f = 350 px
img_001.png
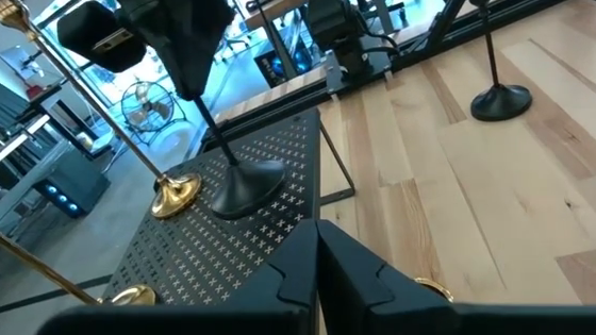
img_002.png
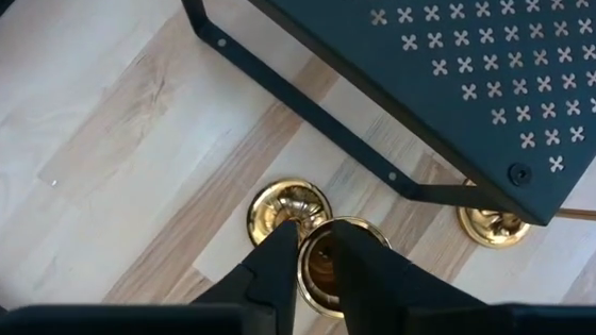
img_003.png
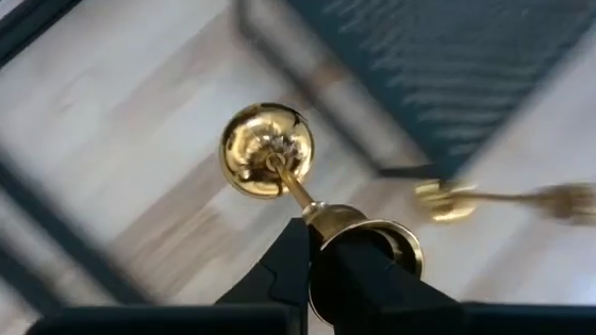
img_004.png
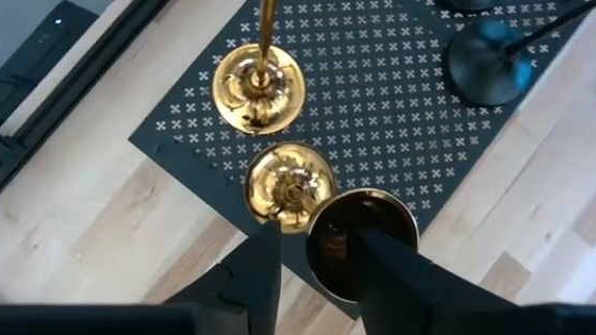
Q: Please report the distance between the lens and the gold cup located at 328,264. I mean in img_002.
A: The camera is 106 mm from the gold cup located at 328,264.
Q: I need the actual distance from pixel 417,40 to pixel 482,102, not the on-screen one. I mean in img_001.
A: Roughly 273 mm in a straight line.
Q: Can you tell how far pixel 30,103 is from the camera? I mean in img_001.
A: The camera is 3456 mm from pixel 30,103.
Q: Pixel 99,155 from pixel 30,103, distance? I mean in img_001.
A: Roughly 869 mm.
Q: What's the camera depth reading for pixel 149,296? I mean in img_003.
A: Approximately 324 mm.
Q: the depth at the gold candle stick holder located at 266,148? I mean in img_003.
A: About 158 mm.
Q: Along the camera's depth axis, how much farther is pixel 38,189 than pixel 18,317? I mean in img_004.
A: Roughly 331 mm.
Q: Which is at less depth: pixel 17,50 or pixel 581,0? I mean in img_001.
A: Pixel 581,0 is nearer.
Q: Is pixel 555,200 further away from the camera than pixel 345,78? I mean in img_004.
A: Yes
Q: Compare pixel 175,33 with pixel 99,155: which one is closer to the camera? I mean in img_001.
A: Pixel 175,33 is closer to the camera.
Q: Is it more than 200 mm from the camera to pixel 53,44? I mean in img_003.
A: Yes
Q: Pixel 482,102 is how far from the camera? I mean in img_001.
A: Around 479 mm.
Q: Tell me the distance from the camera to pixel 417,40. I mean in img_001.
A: About 698 mm from the camera.
